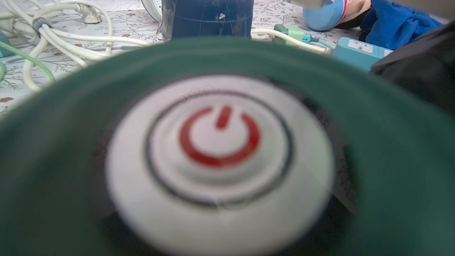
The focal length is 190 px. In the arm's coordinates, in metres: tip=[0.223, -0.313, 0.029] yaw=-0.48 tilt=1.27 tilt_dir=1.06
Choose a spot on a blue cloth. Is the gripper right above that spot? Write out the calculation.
Blue cloth: at (393, 24)
Where the gripper would land: (221, 254)
Gap right in the picture ≈ 0.278 m
Gap up in the picture ≈ 0.304 m
Picture right, in the arm's axes = (cos(yaw), sin(yaw)) = (cos(-0.48), sin(-0.48)) = (0.887, -0.462)
Picture up, in the arm's axes = (-sin(yaw), cos(yaw)) = (0.462, 0.887)
Move = gap right · picture right + gap up · picture up = 0.278 · (0.887, -0.462) + 0.304 · (0.462, 0.887) = (0.387, 0.141) m
Target = tip + move = (0.223, -0.313) + (0.387, 0.141) = (0.610, -0.172) m
Length of the move = √(0.387² + 0.141²) = 0.412 m
Lined up (within 0.02 m)? 0.412 ≥ 0.02, so no
